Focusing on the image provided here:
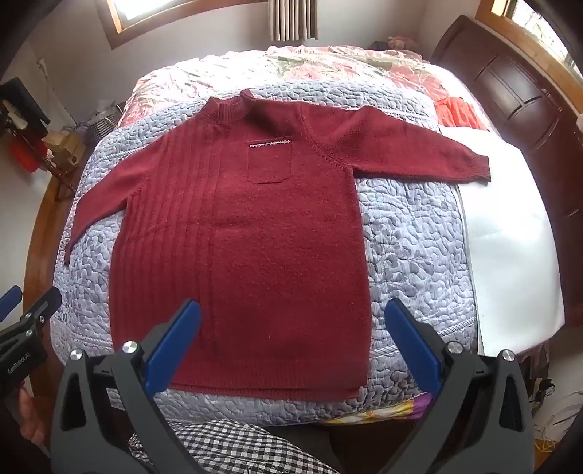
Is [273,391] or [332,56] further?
[332,56]

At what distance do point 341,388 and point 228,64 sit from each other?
4.767ft

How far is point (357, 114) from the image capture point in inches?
16.15

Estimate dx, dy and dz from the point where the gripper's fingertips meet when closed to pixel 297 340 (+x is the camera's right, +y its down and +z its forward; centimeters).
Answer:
(0.6, 11.7, 18.9)

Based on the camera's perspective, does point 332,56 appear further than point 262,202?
Yes

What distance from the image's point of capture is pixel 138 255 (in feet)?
1.149

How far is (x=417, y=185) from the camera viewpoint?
0.414m

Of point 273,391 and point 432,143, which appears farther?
point 432,143

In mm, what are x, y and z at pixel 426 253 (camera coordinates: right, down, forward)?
(251, 26, 366)

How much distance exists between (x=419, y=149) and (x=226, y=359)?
1.870 feet

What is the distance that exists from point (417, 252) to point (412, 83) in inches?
39.17

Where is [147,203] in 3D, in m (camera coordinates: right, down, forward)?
(-0.309, -0.078, 0.399)

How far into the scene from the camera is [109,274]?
0.337 metres

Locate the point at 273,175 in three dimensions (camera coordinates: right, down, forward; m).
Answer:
(-0.035, -0.119, 0.407)

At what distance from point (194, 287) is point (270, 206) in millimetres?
191

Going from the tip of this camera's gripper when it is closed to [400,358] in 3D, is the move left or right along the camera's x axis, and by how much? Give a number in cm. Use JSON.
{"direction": "right", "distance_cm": 17.7}

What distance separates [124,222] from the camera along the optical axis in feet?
1.218

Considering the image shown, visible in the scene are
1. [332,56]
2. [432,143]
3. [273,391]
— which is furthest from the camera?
[332,56]

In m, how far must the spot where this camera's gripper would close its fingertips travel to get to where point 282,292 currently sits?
0.215

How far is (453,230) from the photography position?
0.386 metres

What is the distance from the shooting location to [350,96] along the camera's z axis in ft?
1.425

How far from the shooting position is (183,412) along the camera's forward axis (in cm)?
28.6

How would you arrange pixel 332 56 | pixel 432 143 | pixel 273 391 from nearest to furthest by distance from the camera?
pixel 273 391, pixel 432 143, pixel 332 56

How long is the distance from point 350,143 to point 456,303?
0.382 m

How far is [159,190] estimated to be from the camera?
1.351 ft

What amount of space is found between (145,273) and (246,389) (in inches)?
10.61

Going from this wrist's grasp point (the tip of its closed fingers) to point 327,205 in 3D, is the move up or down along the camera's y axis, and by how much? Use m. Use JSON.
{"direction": "up", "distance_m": 0.095}
